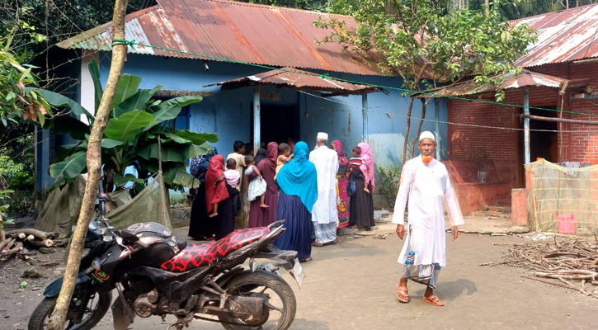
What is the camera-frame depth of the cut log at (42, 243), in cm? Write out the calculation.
Edge pixels: (29, 243), (54, 243)
Actual span across the view ≈ 34.2 cm
Apparent span = 54 − 29 = 25 px
Focal length ≈ 590 px
Distance = focal length × actual span ÷ apparent span = 590 × 34.2 ÷ 25 = 807.1 cm
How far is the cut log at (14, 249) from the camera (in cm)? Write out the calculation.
Edge pixels: (0, 251), (23, 247)
Actual span across the view ≈ 31.1 cm
Apparent span = √((23 − 0)² + (251 − 247)²) = 23 px
Distance = focal length × actual span ÷ apparent span = 590 × 31.1 ÷ 23 = 797.8 cm
